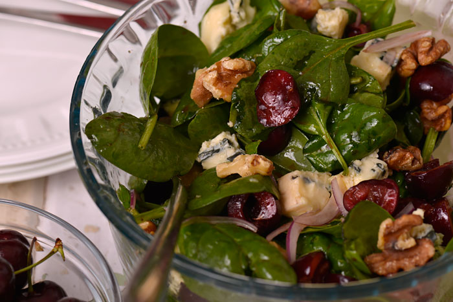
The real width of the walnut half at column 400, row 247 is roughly 0.8 inches.
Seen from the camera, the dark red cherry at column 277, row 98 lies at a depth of 13.3 inches.
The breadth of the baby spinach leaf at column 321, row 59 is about 1.2 inches.
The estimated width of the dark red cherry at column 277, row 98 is 0.8 inches.
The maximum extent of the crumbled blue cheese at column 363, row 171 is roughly 1.0 inches.
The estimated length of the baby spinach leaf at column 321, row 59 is 2.9 inches.
